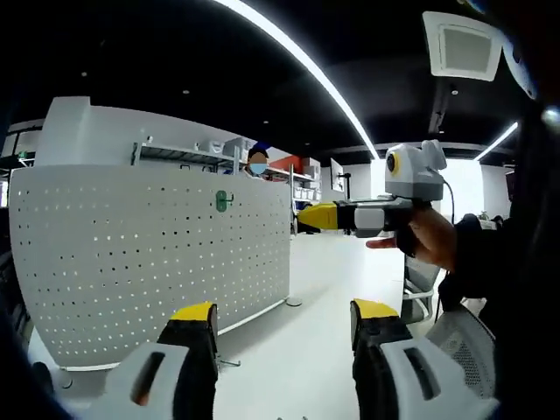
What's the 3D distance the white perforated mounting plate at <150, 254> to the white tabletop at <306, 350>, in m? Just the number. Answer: 0.359
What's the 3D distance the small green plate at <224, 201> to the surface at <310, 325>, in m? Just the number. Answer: 0.369
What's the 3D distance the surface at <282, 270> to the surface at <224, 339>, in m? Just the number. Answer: 0.268
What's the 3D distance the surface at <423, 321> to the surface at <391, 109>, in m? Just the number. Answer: 3.537
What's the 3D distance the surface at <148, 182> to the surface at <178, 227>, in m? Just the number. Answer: 0.097
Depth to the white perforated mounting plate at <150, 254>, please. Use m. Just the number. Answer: 0.253
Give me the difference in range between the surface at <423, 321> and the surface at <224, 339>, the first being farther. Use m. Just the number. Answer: 0.419
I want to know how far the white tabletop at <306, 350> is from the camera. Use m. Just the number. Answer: 0.317
